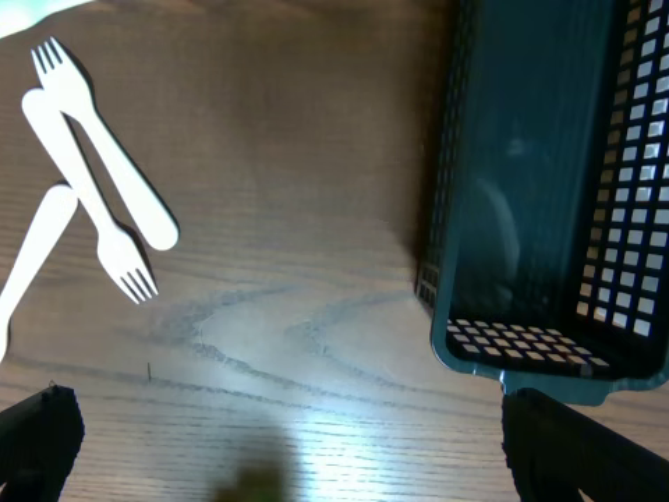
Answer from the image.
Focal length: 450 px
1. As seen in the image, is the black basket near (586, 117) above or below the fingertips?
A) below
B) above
B
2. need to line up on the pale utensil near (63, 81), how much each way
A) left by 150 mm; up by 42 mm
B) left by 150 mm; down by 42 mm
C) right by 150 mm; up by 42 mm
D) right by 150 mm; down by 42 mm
A
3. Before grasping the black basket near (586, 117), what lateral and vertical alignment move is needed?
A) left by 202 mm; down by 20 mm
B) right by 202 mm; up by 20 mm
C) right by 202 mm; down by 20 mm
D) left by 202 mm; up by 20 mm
B
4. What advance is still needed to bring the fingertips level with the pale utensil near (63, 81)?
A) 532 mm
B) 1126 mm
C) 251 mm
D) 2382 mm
C
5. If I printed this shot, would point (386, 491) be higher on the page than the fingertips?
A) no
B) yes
A
